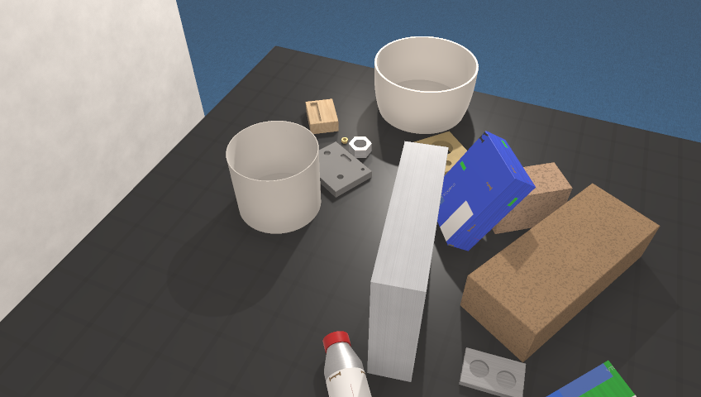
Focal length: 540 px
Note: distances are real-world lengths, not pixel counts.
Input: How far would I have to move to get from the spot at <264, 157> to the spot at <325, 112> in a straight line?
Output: 16.3 centimetres
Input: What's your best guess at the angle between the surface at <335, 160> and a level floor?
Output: 0°
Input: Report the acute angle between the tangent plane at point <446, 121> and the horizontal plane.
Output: 79°
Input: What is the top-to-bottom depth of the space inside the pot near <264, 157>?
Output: 9.9 centimetres
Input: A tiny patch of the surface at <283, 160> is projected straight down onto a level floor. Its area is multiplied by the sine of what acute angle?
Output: 1°
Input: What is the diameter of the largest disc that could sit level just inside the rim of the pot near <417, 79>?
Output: 16.5 centimetres
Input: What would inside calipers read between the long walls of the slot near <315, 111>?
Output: 1.2 centimetres
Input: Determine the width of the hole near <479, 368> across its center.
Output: 2.2 centimetres
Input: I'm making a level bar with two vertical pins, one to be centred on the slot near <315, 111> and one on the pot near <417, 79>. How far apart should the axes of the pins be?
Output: 19.0 centimetres
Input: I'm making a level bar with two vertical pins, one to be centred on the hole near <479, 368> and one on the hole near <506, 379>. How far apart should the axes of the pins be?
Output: 3.1 centimetres
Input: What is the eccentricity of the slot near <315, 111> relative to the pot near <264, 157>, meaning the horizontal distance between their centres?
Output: 19.7 centimetres
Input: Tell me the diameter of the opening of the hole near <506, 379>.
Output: 2.2 centimetres
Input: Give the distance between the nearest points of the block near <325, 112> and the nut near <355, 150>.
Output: 4.5 centimetres
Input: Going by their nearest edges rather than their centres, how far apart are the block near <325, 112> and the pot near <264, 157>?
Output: 10.2 centimetres
